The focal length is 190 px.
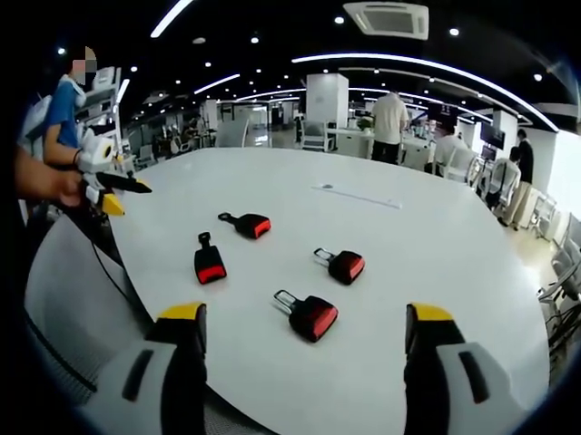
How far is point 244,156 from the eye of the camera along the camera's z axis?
1.149 metres

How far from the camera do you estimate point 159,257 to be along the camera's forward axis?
1.049 feet

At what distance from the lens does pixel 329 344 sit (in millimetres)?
195

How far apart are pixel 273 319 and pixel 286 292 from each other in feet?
0.160

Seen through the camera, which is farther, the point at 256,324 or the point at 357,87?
the point at 357,87

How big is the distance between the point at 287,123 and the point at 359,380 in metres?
6.449

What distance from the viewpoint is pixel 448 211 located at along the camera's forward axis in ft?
1.628

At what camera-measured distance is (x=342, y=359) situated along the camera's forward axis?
0.176 meters

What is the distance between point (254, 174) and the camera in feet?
2.553

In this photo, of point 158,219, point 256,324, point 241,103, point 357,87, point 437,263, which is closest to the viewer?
point 256,324

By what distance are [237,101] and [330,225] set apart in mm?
6929

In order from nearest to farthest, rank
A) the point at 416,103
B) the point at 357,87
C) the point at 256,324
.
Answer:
the point at 256,324
the point at 416,103
the point at 357,87

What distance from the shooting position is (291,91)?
5.243 meters

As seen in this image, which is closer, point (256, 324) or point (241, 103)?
point (256, 324)

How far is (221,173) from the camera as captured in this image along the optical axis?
821mm

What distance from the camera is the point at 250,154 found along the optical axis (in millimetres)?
1191

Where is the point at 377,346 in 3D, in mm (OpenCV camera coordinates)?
(97, 154, 185)

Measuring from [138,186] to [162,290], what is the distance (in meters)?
0.224

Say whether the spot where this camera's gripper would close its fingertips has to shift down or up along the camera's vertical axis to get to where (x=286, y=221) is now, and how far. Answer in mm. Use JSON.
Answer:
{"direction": "up", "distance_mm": 63}

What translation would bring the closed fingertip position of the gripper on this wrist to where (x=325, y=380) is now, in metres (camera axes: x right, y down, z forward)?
(0.026, 0.111, 0.029)

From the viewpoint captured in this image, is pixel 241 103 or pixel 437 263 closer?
pixel 437 263

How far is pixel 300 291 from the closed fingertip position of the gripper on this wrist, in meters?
0.151

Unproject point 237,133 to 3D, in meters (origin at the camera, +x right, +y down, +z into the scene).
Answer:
(-0.550, -0.801, 1.538)

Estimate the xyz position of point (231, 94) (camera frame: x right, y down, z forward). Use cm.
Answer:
(-252.2, -479.1, 570.0)

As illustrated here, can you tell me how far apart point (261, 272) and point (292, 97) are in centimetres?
653.6

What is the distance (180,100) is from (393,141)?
641.8cm

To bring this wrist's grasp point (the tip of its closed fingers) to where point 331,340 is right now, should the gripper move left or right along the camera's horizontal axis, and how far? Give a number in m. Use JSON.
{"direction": "right", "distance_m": 0.037}
